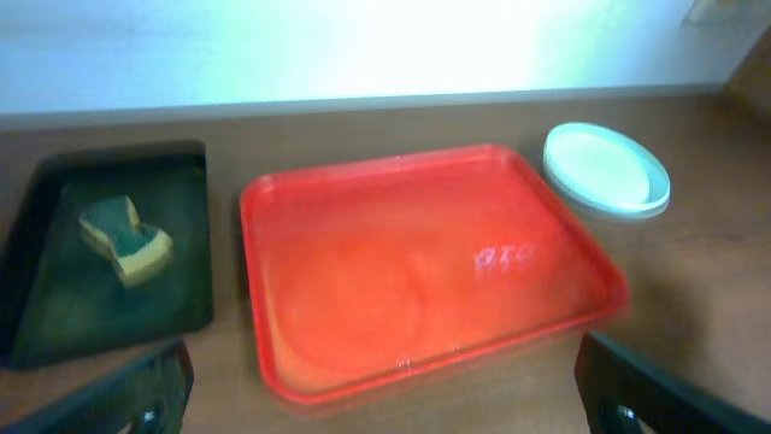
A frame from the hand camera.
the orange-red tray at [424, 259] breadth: 0.41 m
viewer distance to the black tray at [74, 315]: 0.37 m
